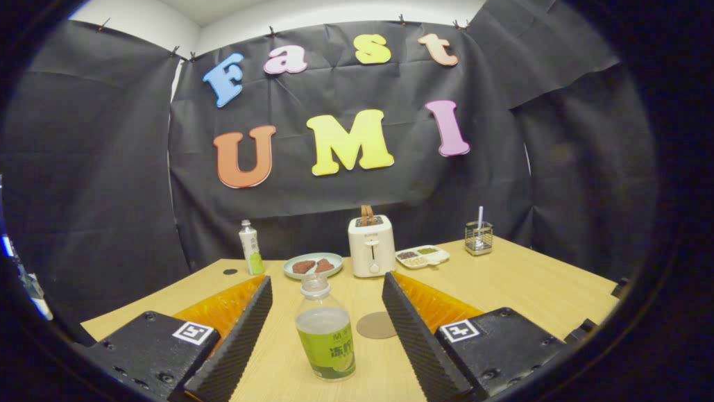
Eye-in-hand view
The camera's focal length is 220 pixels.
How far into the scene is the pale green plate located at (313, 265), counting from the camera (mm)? 704
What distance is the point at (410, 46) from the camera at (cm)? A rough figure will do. 90
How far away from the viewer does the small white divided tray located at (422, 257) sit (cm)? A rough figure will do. 66
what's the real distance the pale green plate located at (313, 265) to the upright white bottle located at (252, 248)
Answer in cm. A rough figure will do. 21
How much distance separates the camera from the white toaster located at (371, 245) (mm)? 578
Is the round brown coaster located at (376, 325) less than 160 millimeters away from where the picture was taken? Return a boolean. false
